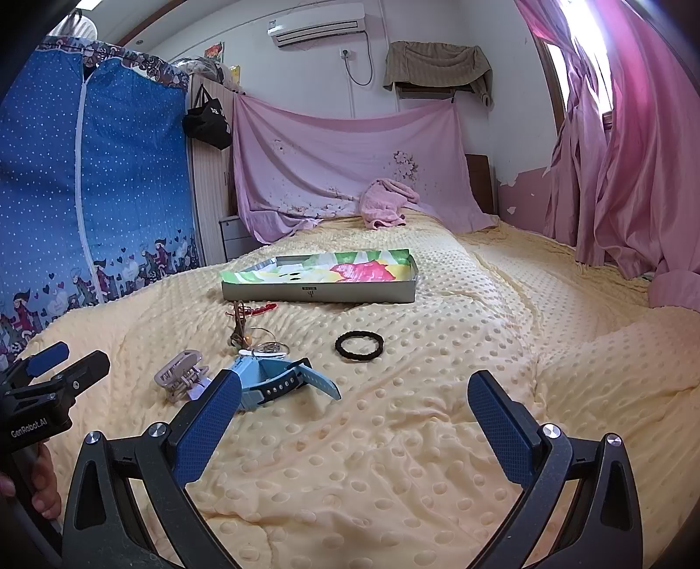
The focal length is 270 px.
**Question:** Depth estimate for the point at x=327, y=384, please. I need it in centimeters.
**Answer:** The depth is 19.9 cm.

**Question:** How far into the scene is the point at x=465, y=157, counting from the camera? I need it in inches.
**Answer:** Roughly 64.5 in.

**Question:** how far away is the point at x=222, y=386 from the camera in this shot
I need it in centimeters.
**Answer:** About 8.8 cm.

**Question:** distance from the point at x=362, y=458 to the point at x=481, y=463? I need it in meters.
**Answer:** Just about 0.086 m.

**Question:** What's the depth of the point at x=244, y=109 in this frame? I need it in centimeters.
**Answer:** It's 161.5 cm away.

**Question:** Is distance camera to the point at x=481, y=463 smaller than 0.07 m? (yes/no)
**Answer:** no

